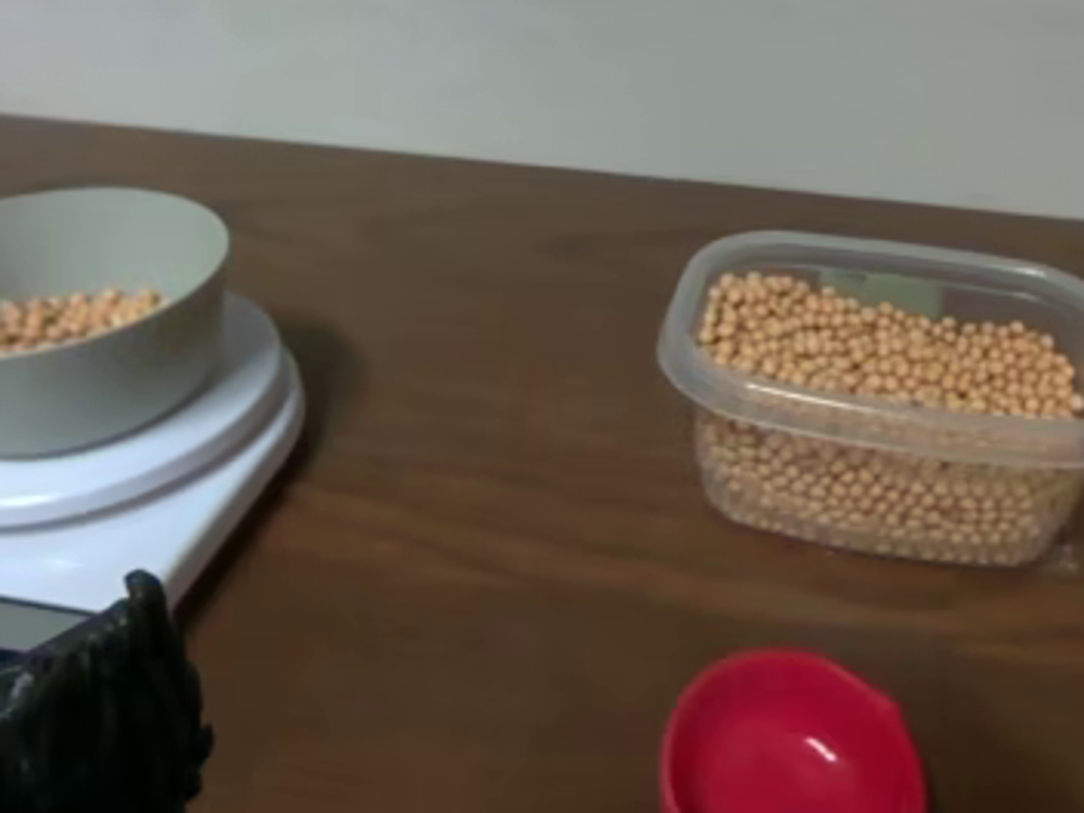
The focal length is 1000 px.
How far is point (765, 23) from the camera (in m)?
0.574
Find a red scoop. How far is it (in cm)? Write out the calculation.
Pixel: (789, 756)
Opposite edges: (663, 765), (919, 765)
Apparent span = 919 - 663 = 256 px
True span ≈ 6.5 cm
Distance from the camera = focal length * true span / apparent span = 1000 * 6.5 / 256 = 25.4 cm
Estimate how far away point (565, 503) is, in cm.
36.6
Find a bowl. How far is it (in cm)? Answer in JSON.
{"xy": [44, 401], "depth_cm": 29.8}
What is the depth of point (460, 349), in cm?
45.2
